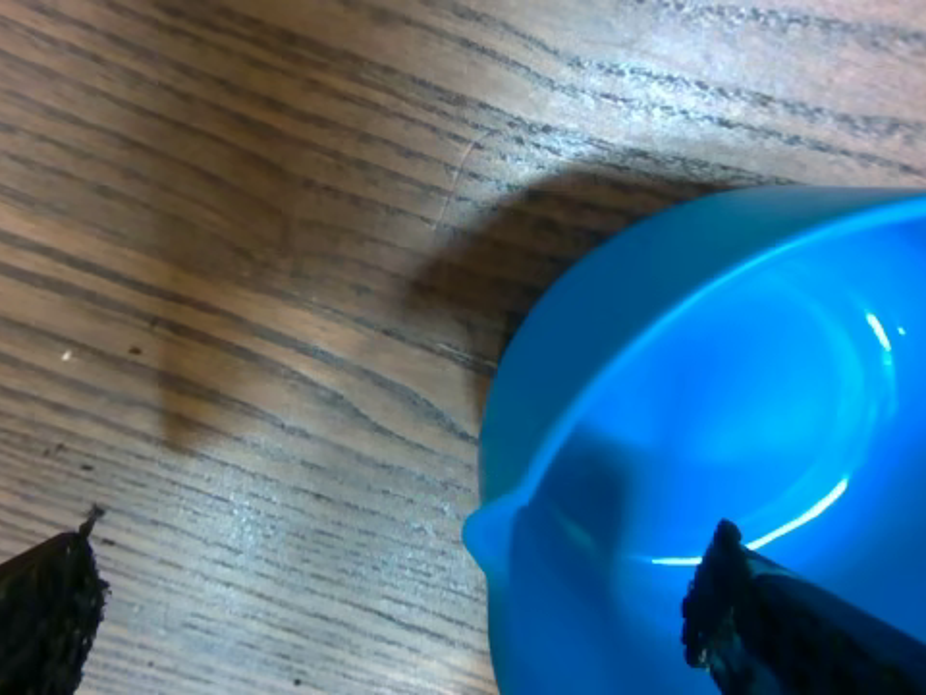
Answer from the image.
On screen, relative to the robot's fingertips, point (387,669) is lower.
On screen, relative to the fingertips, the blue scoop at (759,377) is higher.
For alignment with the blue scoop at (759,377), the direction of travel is right.
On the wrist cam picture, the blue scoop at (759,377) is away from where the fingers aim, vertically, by 2.1 centimeters up.
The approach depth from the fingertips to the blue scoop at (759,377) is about 2.2 centimeters.
